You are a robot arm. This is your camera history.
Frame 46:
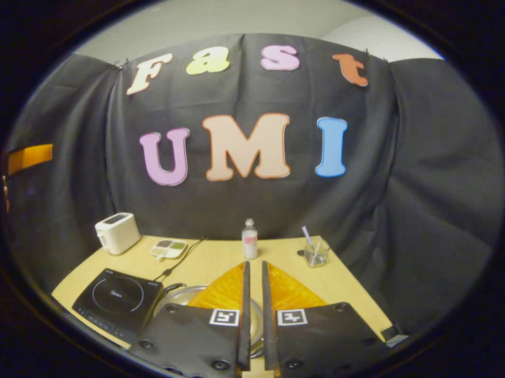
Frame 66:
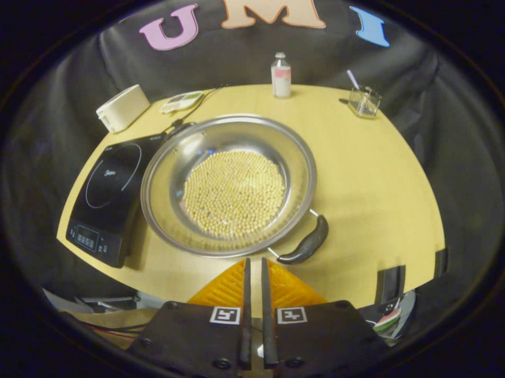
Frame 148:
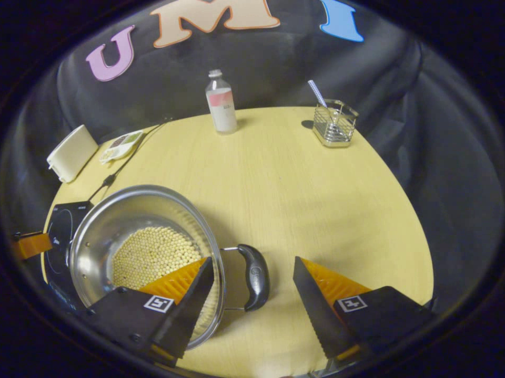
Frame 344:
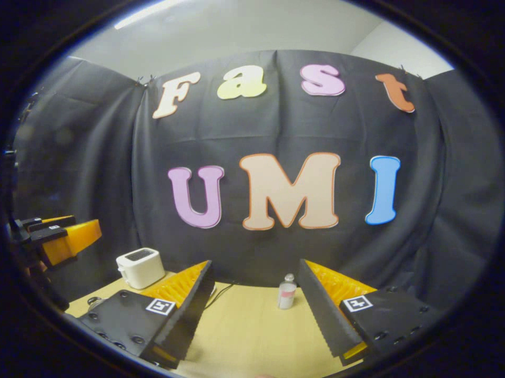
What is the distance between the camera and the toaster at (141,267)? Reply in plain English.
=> About 50.4 centimetres.
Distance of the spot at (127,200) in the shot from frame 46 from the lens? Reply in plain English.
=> The depth is 76.7 centimetres.
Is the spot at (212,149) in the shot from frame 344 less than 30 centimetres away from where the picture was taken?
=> no
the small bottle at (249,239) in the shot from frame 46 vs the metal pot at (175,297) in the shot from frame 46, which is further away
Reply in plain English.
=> Probably the small bottle.
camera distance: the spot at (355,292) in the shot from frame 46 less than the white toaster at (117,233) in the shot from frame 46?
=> yes
